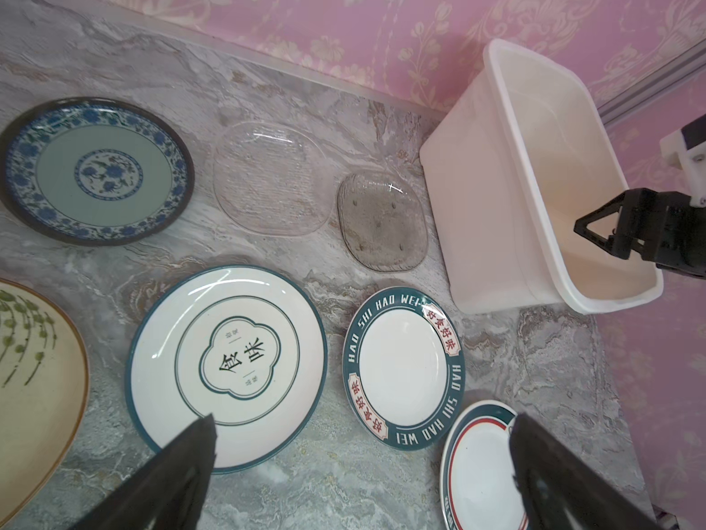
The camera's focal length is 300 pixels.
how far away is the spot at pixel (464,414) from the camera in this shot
It's roughly 0.393 m from the lens.
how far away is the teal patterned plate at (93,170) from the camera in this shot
It's roughly 0.307 m from the lens.
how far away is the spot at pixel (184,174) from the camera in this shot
It's roughly 0.335 m from the lens.
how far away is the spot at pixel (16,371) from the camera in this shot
It's roughly 0.245 m from the lens.
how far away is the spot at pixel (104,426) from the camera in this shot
It's roughly 0.264 m from the lens.
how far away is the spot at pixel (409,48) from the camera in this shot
It's roughly 0.466 m from the lens.
